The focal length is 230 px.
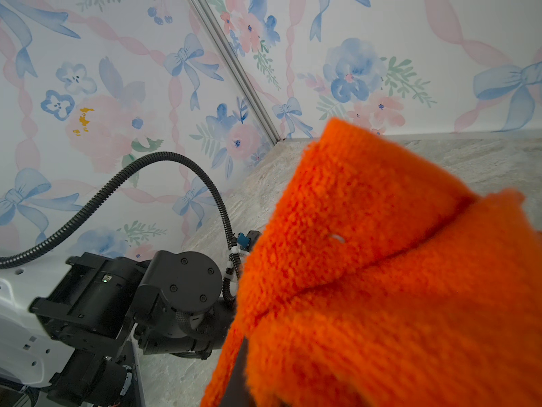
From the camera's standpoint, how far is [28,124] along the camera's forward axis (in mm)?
529

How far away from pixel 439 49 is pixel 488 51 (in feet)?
0.23

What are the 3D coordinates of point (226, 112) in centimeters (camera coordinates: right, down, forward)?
(-15.9, -30.2, 81.0)

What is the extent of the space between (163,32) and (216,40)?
0.515 ft

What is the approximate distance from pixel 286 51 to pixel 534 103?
1.679 ft

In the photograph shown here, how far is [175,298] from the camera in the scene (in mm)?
202

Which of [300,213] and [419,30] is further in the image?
[419,30]

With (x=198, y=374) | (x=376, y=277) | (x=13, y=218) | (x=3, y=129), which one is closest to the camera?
(x=376, y=277)

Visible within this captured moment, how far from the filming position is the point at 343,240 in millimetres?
61

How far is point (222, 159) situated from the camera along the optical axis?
83.2 cm

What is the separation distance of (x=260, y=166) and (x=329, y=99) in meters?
0.32

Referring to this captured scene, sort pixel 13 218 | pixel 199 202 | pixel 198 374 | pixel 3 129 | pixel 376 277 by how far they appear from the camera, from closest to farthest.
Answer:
pixel 376 277
pixel 198 374
pixel 3 129
pixel 13 218
pixel 199 202

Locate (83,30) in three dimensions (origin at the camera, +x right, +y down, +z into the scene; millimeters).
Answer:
(-462, -398, 558)

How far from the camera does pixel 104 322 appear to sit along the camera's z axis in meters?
0.22

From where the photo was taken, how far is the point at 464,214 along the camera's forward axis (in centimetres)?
6.0

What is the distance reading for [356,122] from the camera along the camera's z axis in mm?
614

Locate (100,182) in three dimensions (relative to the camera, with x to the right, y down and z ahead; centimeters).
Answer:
(-47.2, -5.4, 63.1)

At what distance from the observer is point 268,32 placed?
2.007 ft

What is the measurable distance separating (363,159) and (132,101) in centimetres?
76.2

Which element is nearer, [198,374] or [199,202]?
[198,374]

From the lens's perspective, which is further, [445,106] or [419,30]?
[445,106]

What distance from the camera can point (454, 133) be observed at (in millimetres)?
451

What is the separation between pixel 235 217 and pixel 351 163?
25.08 inches
